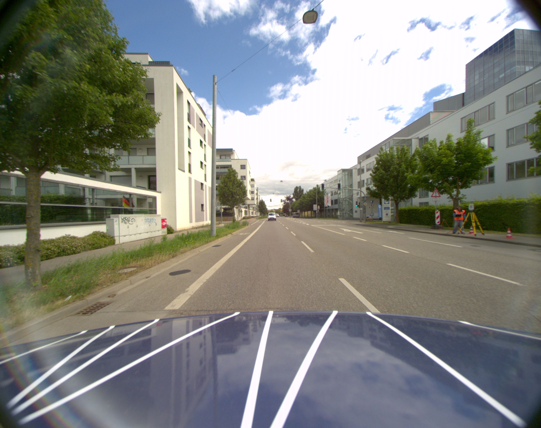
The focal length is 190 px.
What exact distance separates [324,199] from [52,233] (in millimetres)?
68240

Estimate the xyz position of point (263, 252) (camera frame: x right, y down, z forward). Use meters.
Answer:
(-0.36, 1.60, 8.44)

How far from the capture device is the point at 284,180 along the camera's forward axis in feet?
106

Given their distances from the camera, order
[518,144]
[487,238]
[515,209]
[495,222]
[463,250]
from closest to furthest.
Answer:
[463,250], [487,238], [515,209], [495,222], [518,144]

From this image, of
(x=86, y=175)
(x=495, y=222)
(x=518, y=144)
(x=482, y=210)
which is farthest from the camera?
(x=518, y=144)

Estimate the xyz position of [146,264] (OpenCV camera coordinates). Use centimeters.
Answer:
(-404, 158, 615)

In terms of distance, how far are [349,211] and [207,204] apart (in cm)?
4217

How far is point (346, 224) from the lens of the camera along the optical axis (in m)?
25.2

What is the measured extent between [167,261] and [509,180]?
32932 millimetres

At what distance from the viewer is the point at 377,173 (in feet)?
79.9

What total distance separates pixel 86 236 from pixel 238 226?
12.1 m

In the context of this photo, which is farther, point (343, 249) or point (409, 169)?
point (409, 169)

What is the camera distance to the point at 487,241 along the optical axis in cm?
1001

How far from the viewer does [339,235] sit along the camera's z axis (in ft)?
41.5

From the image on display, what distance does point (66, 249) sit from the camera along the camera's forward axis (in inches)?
302

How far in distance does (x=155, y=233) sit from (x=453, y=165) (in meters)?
23.8

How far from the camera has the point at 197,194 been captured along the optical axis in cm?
2354

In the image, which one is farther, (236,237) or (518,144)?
(518,144)

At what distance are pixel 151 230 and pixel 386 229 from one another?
63.8 ft

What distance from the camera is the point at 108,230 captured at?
10235 mm

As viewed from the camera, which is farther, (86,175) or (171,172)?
(171,172)

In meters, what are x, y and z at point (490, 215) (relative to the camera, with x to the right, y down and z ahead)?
(16.65, -0.07, 14.46)

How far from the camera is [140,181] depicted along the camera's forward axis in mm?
19938
